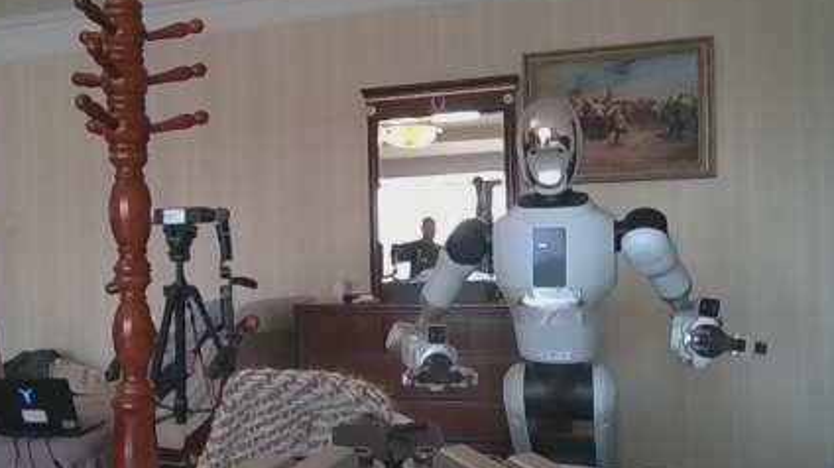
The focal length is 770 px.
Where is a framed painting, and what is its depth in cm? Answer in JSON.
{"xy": [642, 97], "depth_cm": 337.1}
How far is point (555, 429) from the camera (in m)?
1.914
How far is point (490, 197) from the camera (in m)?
3.555
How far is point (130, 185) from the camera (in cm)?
144.8
